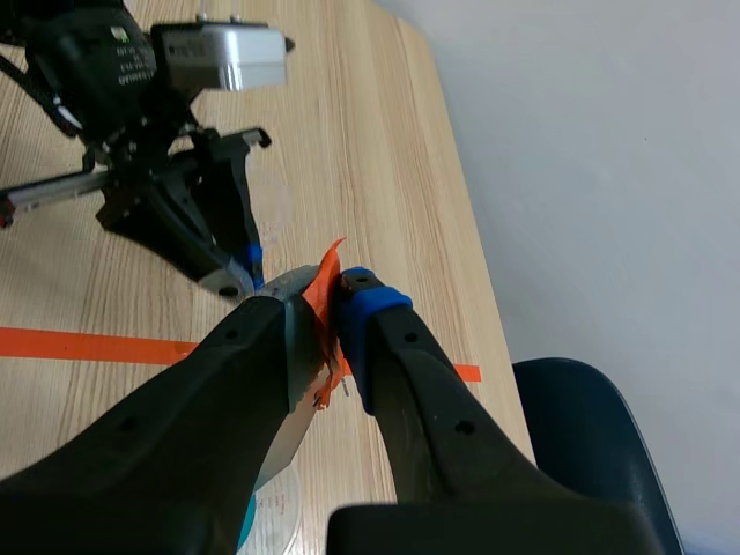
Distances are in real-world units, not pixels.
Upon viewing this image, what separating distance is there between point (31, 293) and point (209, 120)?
25.1cm

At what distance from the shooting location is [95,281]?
35.2 centimetres

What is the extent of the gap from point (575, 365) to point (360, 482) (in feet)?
1.096

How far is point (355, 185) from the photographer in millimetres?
569

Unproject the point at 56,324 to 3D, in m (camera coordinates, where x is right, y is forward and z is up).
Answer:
(-0.233, 0.324, -0.036)

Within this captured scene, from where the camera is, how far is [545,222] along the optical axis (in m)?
1.002

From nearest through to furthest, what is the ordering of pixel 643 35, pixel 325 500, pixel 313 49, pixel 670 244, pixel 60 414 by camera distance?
pixel 60 414, pixel 325 500, pixel 313 49, pixel 643 35, pixel 670 244

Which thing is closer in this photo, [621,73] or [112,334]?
[112,334]

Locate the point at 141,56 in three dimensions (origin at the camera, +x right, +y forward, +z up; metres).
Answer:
(-0.125, 0.238, 0.116)

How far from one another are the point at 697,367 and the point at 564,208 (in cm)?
53.0

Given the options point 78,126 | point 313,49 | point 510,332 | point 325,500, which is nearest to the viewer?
point 78,126

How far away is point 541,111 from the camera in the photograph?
2.811ft

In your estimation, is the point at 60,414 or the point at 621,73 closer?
the point at 60,414

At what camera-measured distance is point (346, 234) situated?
0.525 metres

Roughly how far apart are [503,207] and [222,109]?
0.694m

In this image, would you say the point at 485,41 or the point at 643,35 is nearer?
the point at 643,35

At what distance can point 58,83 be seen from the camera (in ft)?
0.729

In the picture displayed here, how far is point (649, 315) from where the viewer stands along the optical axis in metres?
1.039

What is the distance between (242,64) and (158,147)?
7.7 centimetres

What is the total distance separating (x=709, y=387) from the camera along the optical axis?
1.099m

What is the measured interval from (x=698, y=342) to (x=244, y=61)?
46.63 inches

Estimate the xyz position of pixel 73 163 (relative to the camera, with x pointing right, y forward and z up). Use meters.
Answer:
(-0.260, 0.383, 0.095)

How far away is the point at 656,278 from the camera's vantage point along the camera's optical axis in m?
0.972
